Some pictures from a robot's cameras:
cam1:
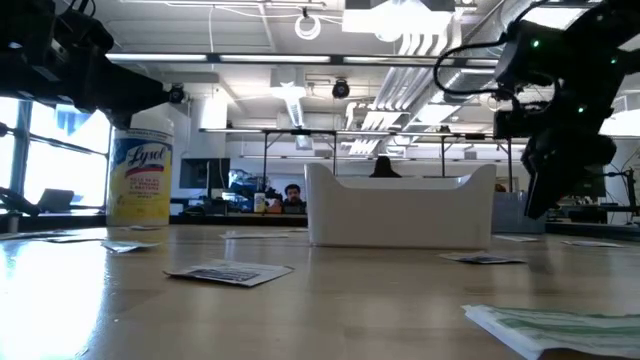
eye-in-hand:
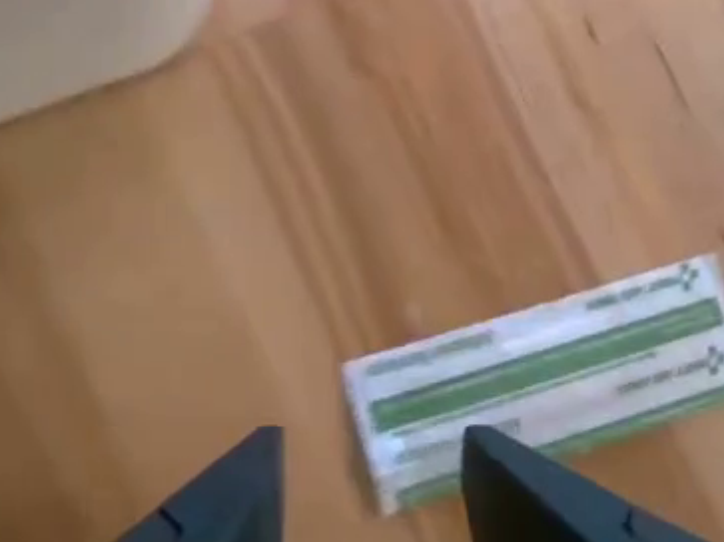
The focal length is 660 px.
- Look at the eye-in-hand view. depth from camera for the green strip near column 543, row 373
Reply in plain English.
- It's 5.7 inches away.
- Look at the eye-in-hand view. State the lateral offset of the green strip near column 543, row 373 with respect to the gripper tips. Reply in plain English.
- Probably 1.6 inches to the right.
